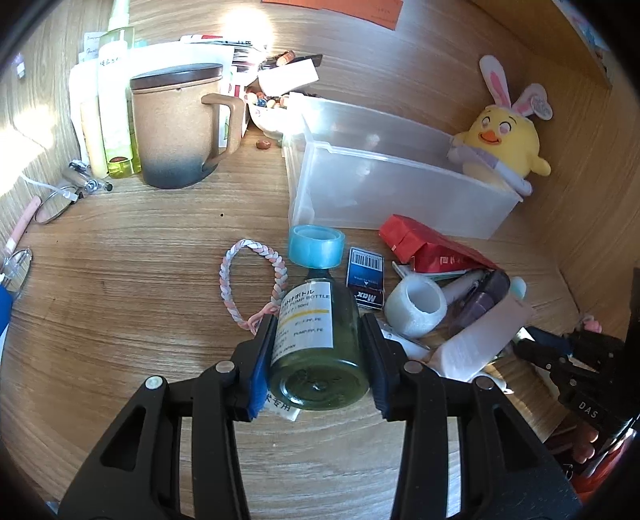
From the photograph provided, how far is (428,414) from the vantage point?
52mm

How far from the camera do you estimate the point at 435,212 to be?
0.686 feet

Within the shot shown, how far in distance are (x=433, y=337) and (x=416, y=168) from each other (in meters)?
0.124

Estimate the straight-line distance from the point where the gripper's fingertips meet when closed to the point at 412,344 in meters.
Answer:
0.061

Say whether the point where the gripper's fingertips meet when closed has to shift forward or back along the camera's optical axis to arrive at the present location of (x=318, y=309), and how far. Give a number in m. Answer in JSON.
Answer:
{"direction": "back", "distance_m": 0.031}

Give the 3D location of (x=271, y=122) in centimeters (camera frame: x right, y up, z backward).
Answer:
(-6.0, 17.3, -27.5)

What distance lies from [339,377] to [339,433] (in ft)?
0.163

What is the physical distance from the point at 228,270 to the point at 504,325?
0.202 meters

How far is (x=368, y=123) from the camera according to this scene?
27.7cm

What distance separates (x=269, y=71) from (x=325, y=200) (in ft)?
0.690

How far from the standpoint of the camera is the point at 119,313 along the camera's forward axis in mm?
116

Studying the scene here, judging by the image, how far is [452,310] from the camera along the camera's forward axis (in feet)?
0.564

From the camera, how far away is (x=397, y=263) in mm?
194

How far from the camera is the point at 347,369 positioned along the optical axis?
3.21 inches

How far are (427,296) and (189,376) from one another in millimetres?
154

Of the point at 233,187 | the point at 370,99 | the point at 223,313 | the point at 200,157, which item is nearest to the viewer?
the point at 223,313

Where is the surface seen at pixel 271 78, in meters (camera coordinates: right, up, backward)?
(-0.060, 0.226, -0.244)

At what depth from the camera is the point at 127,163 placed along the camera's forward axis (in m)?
0.195

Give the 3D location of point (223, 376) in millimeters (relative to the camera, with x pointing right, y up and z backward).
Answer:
(-31, -38, -69)

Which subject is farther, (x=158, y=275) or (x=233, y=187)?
(x=233, y=187)

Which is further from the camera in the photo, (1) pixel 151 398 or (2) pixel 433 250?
(2) pixel 433 250

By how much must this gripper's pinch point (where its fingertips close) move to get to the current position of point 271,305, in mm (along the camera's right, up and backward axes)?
(-28, 6, -16)

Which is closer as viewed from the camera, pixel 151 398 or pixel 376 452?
pixel 151 398

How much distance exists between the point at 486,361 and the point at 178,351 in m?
0.191

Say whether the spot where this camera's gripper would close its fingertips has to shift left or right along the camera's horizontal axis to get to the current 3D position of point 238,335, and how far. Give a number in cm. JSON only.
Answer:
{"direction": "left", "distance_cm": 4.6}

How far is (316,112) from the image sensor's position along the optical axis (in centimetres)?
26.0

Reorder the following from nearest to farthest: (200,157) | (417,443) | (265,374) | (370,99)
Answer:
(417,443) < (265,374) < (200,157) < (370,99)
